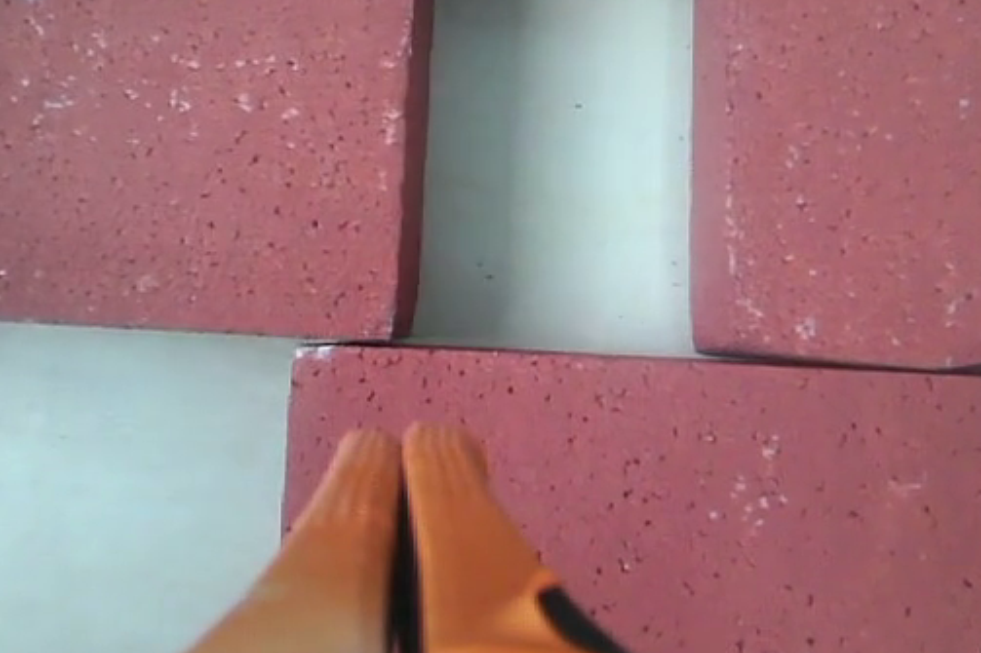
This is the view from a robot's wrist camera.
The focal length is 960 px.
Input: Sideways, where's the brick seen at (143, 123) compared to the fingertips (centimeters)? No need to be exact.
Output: left 7
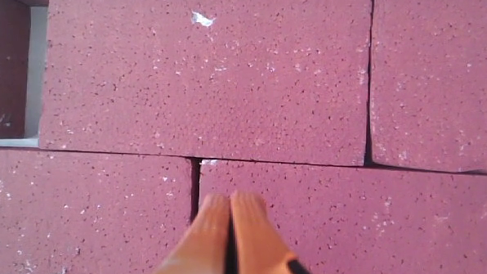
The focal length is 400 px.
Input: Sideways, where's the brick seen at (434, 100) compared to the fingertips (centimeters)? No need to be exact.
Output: right 13
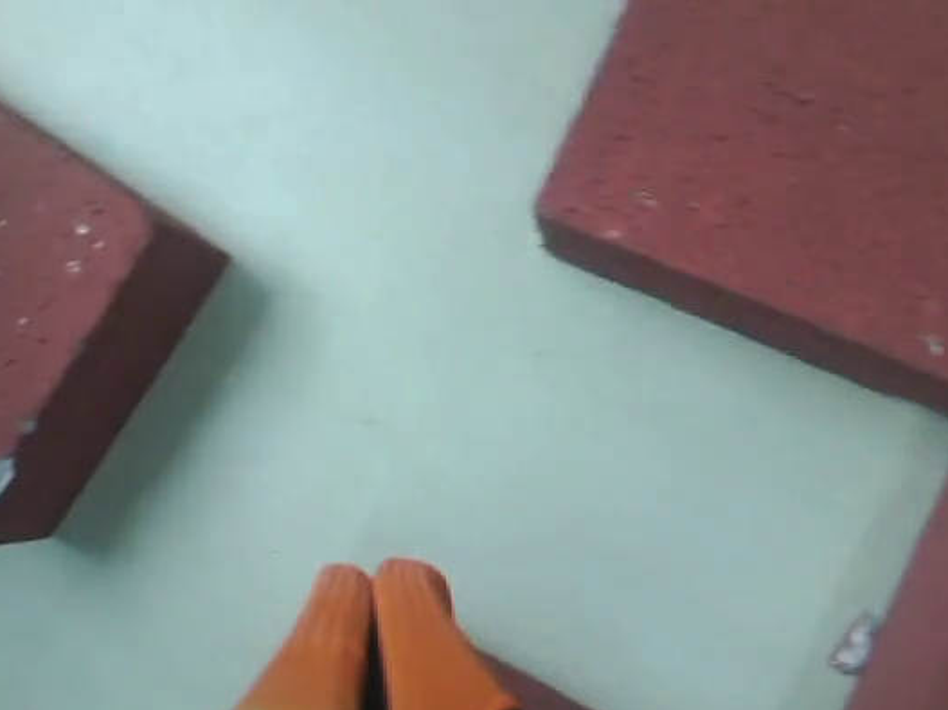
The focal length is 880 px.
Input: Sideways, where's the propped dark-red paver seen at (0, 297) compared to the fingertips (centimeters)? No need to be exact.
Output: left 11
